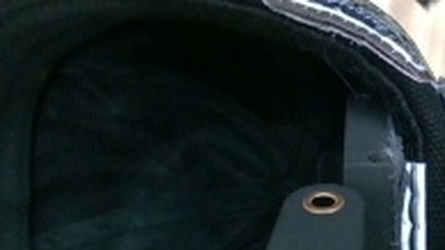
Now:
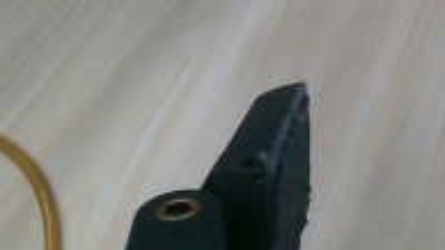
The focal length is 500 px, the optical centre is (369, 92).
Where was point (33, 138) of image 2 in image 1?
out of view
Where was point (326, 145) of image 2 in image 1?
out of view
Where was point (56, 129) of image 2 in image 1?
out of view
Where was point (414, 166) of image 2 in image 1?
out of view
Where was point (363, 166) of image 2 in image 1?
out of view
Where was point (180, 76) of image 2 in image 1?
out of view
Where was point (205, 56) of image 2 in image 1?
out of view
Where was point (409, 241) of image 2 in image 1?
out of view
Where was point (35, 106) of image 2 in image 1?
out of view
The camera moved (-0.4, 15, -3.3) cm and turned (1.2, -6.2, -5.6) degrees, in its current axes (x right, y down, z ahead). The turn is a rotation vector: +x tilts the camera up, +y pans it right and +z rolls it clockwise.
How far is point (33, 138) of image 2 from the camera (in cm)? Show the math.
Match in image 1: out of view, so can't triangulate
Depth ≈ 22.1 cm
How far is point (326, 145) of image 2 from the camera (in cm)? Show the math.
Match in image 1: out of view, so can't triangulate
Depth ≈ 21.7 cm
